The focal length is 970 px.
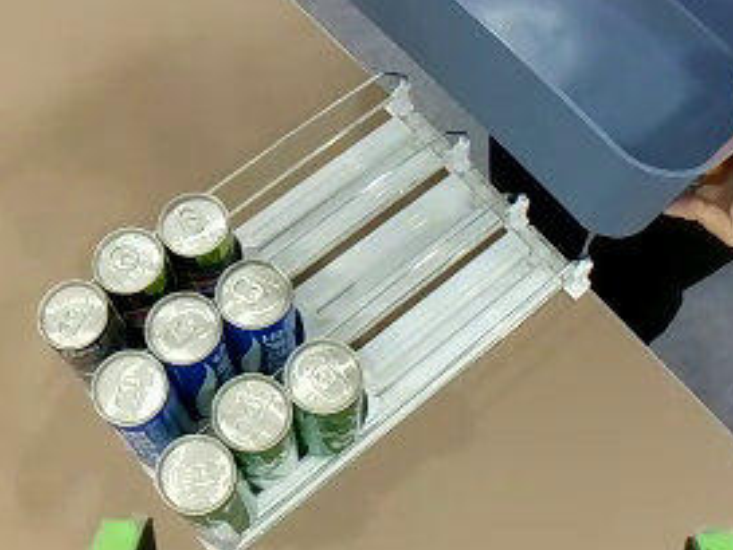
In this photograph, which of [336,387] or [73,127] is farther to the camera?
[73,127]

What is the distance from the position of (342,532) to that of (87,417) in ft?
0.74

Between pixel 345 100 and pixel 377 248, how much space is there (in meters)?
0.15

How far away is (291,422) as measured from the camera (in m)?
0.61

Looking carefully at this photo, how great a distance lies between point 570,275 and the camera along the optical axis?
79.5 cm

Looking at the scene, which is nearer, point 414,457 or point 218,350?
point 218,350

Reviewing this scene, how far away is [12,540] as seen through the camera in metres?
0.71

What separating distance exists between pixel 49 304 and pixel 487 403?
1.133ft

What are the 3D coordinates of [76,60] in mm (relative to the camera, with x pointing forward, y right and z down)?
(890, -281, -207)

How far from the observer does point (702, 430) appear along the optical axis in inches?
29.56

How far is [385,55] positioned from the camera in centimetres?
195.9

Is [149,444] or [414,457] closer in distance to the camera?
[149,444]

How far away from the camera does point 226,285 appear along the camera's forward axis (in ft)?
2.13

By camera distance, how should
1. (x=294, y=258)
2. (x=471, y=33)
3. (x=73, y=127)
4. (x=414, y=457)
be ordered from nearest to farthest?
1. (x=471, y=33)
2. (x=414, y=457)
3. (x=294, y=258)
4. (x=73, y=127)

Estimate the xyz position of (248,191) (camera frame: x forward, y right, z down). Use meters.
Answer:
(0.835, -0.103, -0.072)

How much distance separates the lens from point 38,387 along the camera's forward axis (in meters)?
0.76

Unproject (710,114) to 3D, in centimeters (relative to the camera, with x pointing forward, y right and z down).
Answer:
(61.0, 22.9, -10.8)

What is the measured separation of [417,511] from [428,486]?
0.02 m

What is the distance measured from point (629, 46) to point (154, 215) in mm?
424

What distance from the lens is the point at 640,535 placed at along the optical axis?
71.6 centimetres

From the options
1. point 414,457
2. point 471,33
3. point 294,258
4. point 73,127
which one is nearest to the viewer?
point 471,33

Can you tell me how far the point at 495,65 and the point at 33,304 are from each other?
0.46m

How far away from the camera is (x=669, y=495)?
2.391ft
